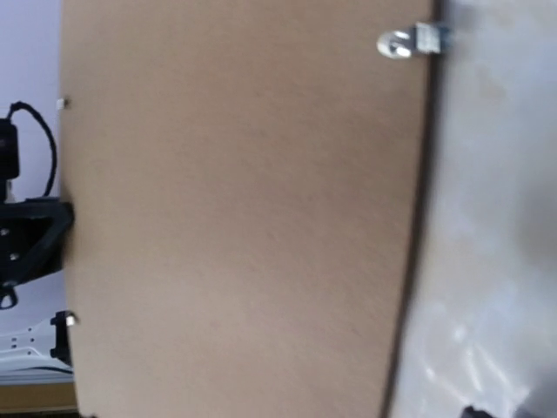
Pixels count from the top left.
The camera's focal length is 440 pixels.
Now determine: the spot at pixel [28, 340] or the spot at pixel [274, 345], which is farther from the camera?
spot at pixel [28, 340]
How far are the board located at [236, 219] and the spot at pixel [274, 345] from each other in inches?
2.1
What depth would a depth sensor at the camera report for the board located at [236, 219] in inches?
7.0
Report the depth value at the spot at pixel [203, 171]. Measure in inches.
7.5
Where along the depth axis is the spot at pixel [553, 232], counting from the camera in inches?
3.4
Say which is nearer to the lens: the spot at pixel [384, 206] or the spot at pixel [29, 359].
spot at pixel [384, 206]
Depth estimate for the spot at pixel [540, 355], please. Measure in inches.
3.4
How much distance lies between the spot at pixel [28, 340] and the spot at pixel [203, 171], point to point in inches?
20.1
